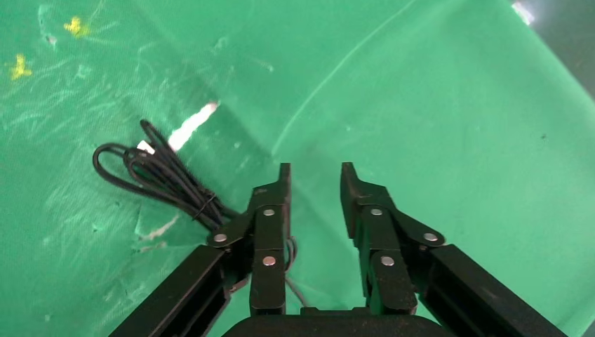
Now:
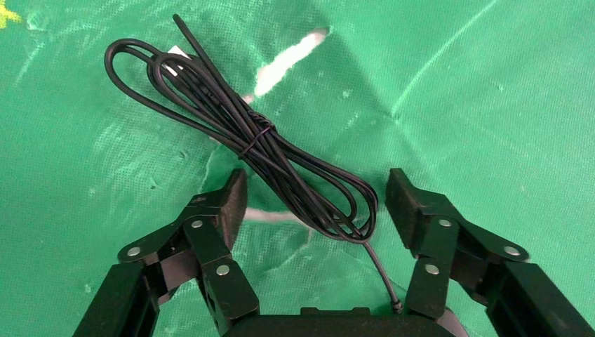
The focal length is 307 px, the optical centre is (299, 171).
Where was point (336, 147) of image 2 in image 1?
[234, 184]
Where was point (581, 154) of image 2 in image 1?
[412, 168]
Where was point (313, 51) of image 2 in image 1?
[210, 117]
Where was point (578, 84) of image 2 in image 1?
[401, 121]
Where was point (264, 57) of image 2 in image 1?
[174, 125]
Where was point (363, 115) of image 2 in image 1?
[251, 159]
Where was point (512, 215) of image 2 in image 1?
hidden
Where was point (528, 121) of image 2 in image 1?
[372, 149]
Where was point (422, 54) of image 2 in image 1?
[289, 111]
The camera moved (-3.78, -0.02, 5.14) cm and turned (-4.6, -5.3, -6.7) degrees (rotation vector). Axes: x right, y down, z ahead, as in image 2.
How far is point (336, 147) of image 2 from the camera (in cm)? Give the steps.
In image 1: (234, 184)
Lens distortion: small
Without the rotation = (234, 184) rotated by (4.6, 5.3, 6.7) degrees = (263, 153)
Disparity in x = 263 - 336 = -73 px
Pixels from centre = 263 - 299 = -36 px
Depth = (focal length * move right - pixels from centre * move ahead) / disparity = (307 * (-3.78) - (-36) * 5.14) / (-73) = (-1160.46 - (-185.04)) / (-73) = -975.42 / (-73) = 13.4 cm
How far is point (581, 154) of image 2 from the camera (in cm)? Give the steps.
In image 1: (412, 168)
Lens distortion: small
Without the rotation = (412, 168) rotated by (4.6, 5.3, 6.7) degrees = (447, 158)
Disparity in x = 447 - 581 = -134 px
Pixels from centre = 447 - 299 = 148 px
Depth = (focal length * move right - pixels from centre * move ahead) / disparity = (307 * (-3.78) - 148 * 5.14) / (-134) = (-1160.46 - 760.72) / (-134) = -1921.18 / (-134) = 14.3 cm
